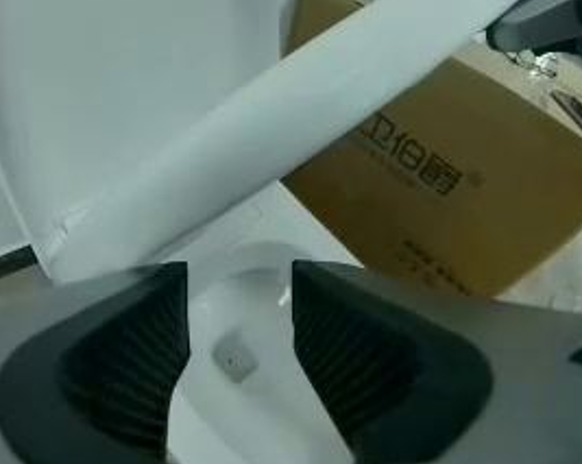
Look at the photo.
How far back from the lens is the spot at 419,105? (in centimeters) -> 65.7 centimeters
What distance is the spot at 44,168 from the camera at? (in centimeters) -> 31.7 centimeters
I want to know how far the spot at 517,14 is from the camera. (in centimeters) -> 16.5 centimeters
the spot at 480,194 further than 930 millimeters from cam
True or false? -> False
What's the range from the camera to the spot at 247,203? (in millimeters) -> 524 millimeters
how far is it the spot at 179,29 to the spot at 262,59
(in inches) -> 5.6 inches
